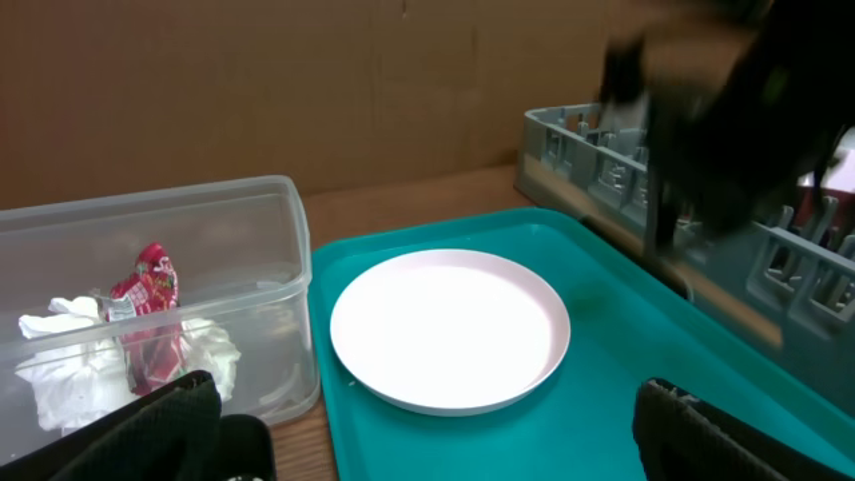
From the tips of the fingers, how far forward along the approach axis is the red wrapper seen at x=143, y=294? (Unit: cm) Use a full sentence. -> Looking down the gripper's axis, the fingertips are behind the red wrapper seen at x=143, y=294 by 20.8 centimeters.
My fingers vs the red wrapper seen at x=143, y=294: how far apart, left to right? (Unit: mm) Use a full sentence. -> The left/right gap between the gripper fingers and the red wrapper seen at x=143, y=294 measures 219 millimeters to the left.
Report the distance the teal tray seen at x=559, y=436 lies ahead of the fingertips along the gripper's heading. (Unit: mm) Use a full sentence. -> The fingertips would draw even with the teal tray seen at x=559, y=436 after a forward move of 122 millimeters.
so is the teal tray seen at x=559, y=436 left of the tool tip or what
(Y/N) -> N
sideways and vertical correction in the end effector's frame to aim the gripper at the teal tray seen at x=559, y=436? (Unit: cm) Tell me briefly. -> You'd move 8.3 centimeters to the right and 16.0 centimeters down.
